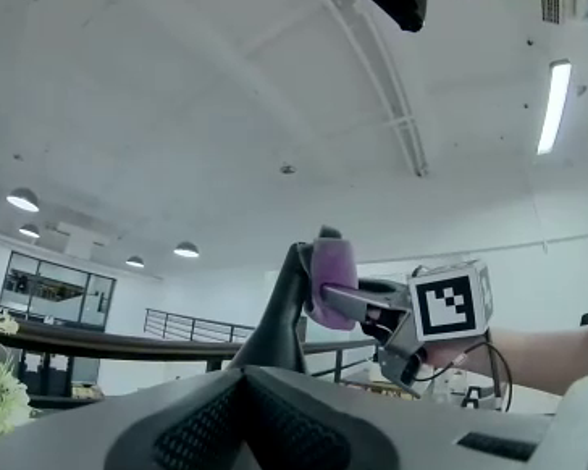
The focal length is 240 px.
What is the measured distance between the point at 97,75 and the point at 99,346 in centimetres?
317.6

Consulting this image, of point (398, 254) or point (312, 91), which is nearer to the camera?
point (312, 91)

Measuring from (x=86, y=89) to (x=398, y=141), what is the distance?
13.576 feet

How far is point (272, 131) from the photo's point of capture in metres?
3.134

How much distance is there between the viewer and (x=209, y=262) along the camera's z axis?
18.050 feet

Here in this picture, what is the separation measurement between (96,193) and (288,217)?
4217mm

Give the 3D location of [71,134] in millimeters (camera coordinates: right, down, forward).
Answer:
(-3386, -1648, 2684)

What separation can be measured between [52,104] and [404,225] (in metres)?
5.315

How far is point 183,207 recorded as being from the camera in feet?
16.340

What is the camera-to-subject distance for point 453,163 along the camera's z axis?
3.331 metres

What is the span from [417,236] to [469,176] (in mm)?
1144

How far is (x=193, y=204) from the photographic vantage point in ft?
15.993

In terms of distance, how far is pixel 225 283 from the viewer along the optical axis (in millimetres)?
5154

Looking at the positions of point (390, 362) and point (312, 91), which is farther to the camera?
point (312, 91)

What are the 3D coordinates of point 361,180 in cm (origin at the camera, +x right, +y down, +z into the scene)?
(112.0, -90.6, 401.8)

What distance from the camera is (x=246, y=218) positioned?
5.104 metres

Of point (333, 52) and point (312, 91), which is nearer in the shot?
point (333, 52)

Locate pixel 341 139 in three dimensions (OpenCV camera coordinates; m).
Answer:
(0.674, -1.299, 3.256)

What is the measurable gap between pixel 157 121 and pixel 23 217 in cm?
487.8

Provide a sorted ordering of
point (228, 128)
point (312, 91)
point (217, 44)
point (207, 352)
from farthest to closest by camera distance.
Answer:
point (228, 128) → point (312, 91) → point (217, 44) → point (207, 352)

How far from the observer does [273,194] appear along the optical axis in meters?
4.790

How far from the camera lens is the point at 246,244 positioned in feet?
16.283

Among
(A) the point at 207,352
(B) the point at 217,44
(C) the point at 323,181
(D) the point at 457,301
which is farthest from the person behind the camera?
(C) the point at 323,181
